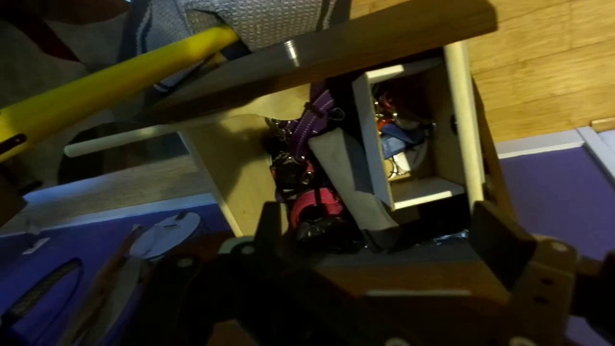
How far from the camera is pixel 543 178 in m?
1.072

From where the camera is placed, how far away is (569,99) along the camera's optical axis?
1.163 m

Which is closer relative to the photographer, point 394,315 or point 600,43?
point 394,315

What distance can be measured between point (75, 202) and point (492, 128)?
7.398 feet

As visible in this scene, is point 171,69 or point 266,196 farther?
point 171,69

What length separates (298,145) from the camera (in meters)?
0.491

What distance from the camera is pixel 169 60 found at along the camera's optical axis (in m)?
0.809

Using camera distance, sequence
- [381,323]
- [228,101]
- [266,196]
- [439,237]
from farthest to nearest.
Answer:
[266,196]
[439,237]
[228,101]
[381,323]

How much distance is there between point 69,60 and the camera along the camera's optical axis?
155.7cm

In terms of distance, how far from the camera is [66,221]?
2.268m

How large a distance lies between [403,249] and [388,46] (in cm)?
30.7

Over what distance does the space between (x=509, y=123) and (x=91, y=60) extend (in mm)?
1703

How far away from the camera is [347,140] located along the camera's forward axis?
456 mm

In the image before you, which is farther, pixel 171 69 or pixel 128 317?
pixel 128 317

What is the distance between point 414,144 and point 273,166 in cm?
21.4

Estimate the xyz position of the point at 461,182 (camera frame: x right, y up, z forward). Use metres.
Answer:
(0.161, -0.007, 0.375)

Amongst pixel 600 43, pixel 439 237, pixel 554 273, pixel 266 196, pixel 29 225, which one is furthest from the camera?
pixel 29 225

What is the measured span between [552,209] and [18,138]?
1.163 meters

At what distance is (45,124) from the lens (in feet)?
1.792

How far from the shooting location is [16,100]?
1.779 m

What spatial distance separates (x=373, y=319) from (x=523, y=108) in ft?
4.508

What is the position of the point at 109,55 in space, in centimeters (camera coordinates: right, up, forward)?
(-84.0, 50.5, 147.9)

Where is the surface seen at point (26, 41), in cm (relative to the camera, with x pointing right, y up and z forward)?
(-125.7, 59.3, 156.3)
